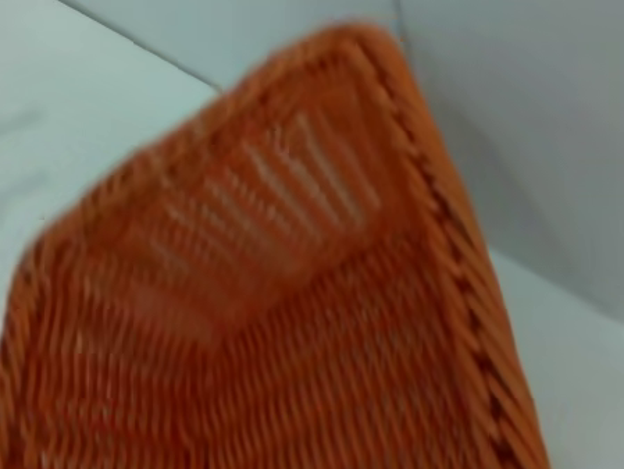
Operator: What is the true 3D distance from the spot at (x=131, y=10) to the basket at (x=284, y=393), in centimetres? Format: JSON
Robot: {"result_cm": 29}
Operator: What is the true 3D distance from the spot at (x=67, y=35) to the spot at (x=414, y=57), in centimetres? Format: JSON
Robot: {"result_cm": 35}
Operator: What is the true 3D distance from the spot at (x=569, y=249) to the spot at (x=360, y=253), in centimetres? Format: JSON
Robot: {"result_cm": 9}
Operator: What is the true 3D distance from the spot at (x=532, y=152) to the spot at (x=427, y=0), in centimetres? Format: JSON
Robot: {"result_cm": 7}
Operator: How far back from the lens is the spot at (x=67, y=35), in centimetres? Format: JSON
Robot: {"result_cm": 60}
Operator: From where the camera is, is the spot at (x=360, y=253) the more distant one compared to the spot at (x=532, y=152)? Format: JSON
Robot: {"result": true}
